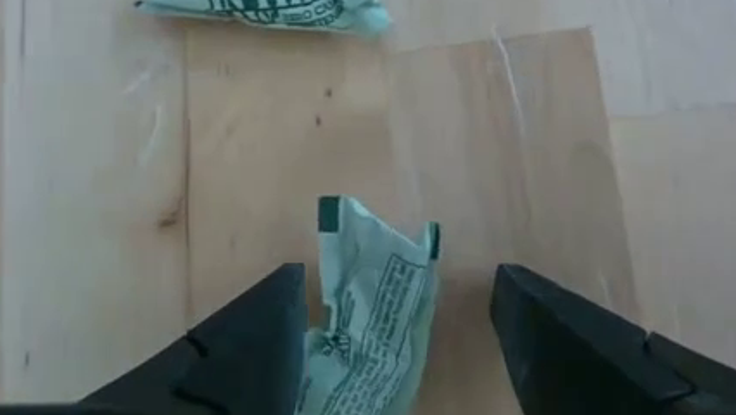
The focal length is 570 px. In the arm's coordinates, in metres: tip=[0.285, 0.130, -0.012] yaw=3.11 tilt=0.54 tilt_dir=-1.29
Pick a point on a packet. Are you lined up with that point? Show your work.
Packet: at (361, 343)
Going straight down, the gripper lands at: (415, 294)
Gap right in the image ≈ -0.008 m
Gap up in the image ≈ -0.008 m
Image right, in the arm's axes = (cos(yaw), sin(yaw)) = (cos(3.11), sin(3.11)) = (-1.000, 0.032)
Image up, in the arm's axes = (-sin(yaw), cos(yaw)) = (-0.032, -1.000)
Move = gap right * image right + gap up * image up = -0.008 * (-1.000, 0.032) + (-0.008) * (-0.032, -1.000) = (0.008, 0.008) m
Target = tip + move = (0.285, 0.130) + (0.008, 0.008) = (0.293, 0.138) m
Distance to move = sqrt(0.008^2 + 0.008^2) = 0.011 m
Lined up (within 0.02 m)? 0.011 < 0.02, so yes
